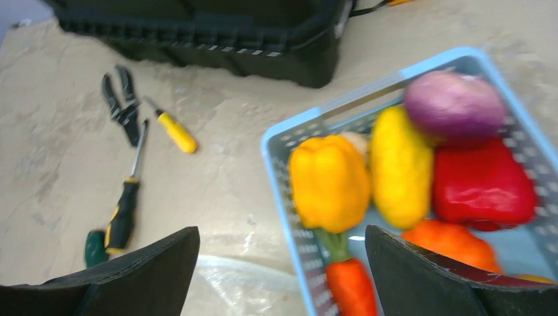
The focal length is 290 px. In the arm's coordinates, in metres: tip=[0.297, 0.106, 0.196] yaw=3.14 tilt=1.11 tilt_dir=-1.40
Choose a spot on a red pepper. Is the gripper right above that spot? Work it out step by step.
Red pepper: pixel (484, 184)
Where the gripper would land: (331, 247)
Gap right in the picture ≈ 0.133 m
Gap up in the picture ≈ 0.042 m
Picture right, in the arm's axes = (cos(yaw), sin(yaw)) = (cos(3.14), sin(3.14)) = (-1.000, 0.002)
Picture up, in the arm's axes = (-sin(yaw), cos(yaw)) = (-0.002, -1.000)
Move = gap right × picture right + gap up × picture up = 0.133 × (-1.000, 0.002) + 0.042 × (-0.002, -1.000) = (-0.133, -0.042) m
New position = tip + move = (0.297, 0.106) + (-0.133, -0.042) = (0.164, 0.064) m
Distance to move = √((-0.133)² + (-0.042)²) = 0.139 m
Lined up (within 0.02 m)? 0.139 ≥ 0.02, so no
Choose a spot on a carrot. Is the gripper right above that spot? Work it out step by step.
Carrot: pixel (352, 286)
Where the gripper would land: (331, 247)
Gap right in the picture ≈ 0.018 m
Gap up in the picture ≈ -0.035 m
Picture right, in the arm's axes = (cos(yaw), sin(yaw)) = (cos(3.14), sin(3.14)) = (-1.000, 0.002)
Picture up, in the arm's axes = (-sin(yaw), cos(yaw)) = (-0.002, -1.000)
Move = gap right × picture right + gap up × picture up = 0.018 × (-1.000, 0.002) + (-0.035) × (-0.002, -1.000) = (-0.018, 0.035) m
New position = tip + move = (0.297, 0.106) + (-0.018, 0.035) = (0.279, 0.141) m
Distance to move = √((-0.018)² + 0.035²) = 0.039 m
Lined up (within 0.02 m)? 0.039 ≥ 0.02, so no
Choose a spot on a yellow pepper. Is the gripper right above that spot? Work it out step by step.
Yellow pepper: pixel (328, 182)
Where the gripper would land: (331, 247)
Gap right in the picture ≈ 0.012 m
Gap up in the picture ≈ 0.049 m
Picture right, in the arm's axes = (cos(yaw), sin(yaw)) = (cos(3.14), sin(3.14)) = (-1.000, 0.002)
Picture up, in the arm's axes = (-sin(yaw), cos(yaw)) = (-0.002, -1.000)
Move = gap right × picture right + gap up × picture up = 0.012 × (-1.000, 0.002) + 0.049 × (-0.002, -1.000) = (-0.012, -0.049) m
New position = tip + move = (0.297, 0.106) + (-0.012, -0.049) = (0.285, 0.057) m
Distance to move = √((-0.012)² + (-0.049)²) = 0.050 m
Lined up (within 0.02 m)? 0.050 ≥ 0.02, so no
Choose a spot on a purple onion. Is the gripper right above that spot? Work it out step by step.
Purple onion: pixel (454, 103)
Where the gripper would land: (331, 247)
Gap right in the picture ≈ 0.112 m
Gap up in the picture ≈ 0.092 m
Picture right, in the arm's axes = (cos(yaw), sin(yaw)) = (cos(3.14), sin(3.14)) = (-1.000, 0.002)
Picture up, in the arm's axes = (-sin(yaw), cos(yaw)) = (-0.002, -1.000)
Move = gap right × picture right + gap up × picture up = 0.112 × (-1.000, 0.002) + 0.092 × (-0.002, -1.000) = (-0.112, -0.092) m
New position = tip + move = (0.297, 0.106) + (-0.112, -0.092) = (0.185, 0.014) m
Distance to move = √((-0.112)² + (-0.092)²) = 0.145 m
Lined up (within 0.02 m)? 0.145 ≥ 0.02, so no
